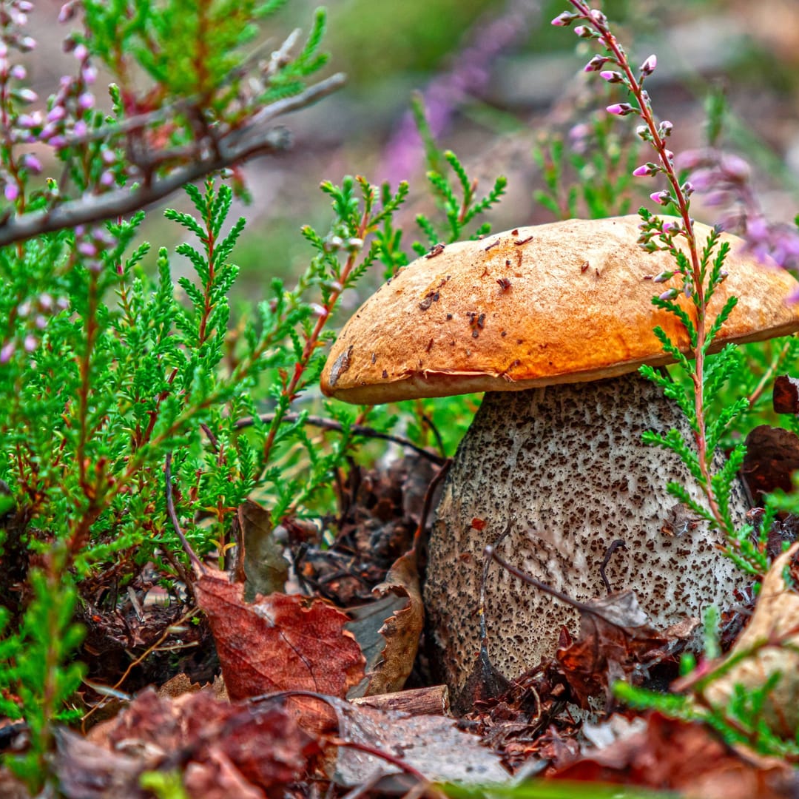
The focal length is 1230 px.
Input: Can you tell how far the mushroom at (553, 430) is from the camera? [millimetres] Digits only.
Output: 275
